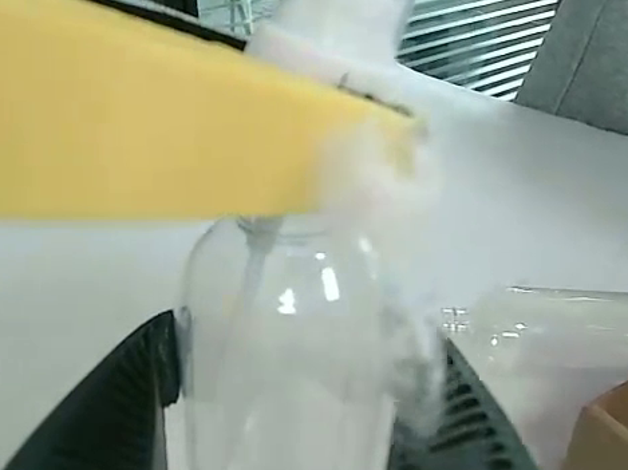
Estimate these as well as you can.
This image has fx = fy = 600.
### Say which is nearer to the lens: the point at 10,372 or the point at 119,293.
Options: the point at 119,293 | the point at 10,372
the point at 10,372

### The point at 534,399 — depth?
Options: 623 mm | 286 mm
286 mm

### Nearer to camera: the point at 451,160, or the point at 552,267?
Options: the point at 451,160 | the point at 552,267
the point at 552,267

